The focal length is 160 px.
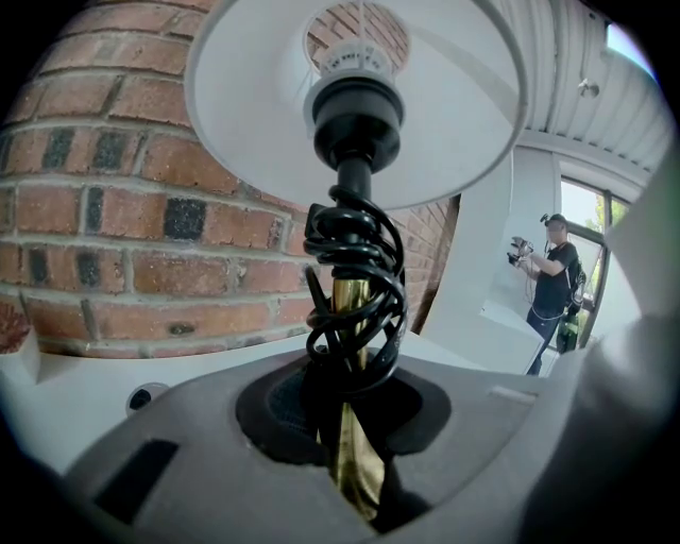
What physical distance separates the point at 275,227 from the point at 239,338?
6.60 inches

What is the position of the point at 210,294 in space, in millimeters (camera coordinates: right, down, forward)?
(-157, 29, 163)

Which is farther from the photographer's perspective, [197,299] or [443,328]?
[443,328]

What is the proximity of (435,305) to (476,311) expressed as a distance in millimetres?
218

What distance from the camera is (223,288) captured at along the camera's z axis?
0.173m

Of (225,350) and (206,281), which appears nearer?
(206,281)

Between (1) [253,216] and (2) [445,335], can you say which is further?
(2) [445,335]

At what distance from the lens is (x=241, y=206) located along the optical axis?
0.162m

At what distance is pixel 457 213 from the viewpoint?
907 mm

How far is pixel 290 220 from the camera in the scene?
0.211 meters

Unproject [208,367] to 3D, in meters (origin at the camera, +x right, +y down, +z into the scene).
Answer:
(-0.166, 0.122, 0.151)

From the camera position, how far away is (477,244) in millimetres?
646

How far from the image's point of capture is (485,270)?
2.043 ft

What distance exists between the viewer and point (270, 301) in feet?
0.737

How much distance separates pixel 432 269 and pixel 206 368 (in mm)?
972

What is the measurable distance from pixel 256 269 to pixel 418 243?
1.806 feet

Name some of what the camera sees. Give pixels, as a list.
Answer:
- brass stem [357, 468]
- cord [395, 289]

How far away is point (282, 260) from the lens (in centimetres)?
22.0
